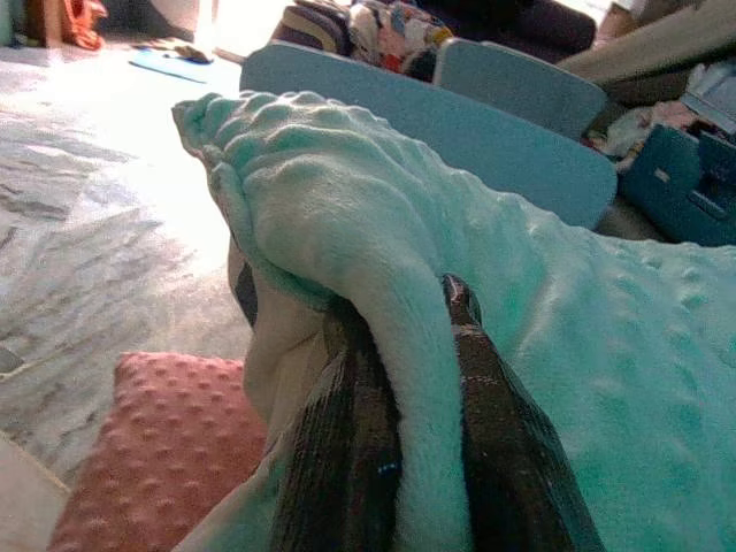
The camera is separated from the pillow at (173, 449) by 36.2 cm.
Point (185, 523) is at a depth of 32.3 cm.
The distance between the lens and point (478, 409) is 6.1 cm.
In the depth comparison of point (101, 228) and point (653, 432), the closer one is point (653, 432).
